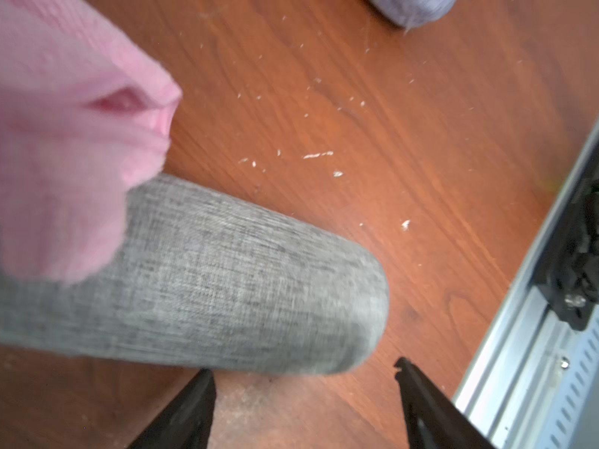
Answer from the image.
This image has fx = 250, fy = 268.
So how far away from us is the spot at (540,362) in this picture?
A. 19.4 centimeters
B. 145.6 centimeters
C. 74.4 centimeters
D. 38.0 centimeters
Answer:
A
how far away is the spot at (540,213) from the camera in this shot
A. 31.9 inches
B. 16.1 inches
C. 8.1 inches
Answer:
C
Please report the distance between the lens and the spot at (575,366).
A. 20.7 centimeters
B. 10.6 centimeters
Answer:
A
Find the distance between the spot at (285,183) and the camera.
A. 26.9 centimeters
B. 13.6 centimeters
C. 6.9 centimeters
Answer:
B
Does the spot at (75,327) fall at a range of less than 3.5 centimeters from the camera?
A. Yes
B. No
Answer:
B
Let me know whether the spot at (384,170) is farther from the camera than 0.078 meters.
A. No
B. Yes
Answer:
B
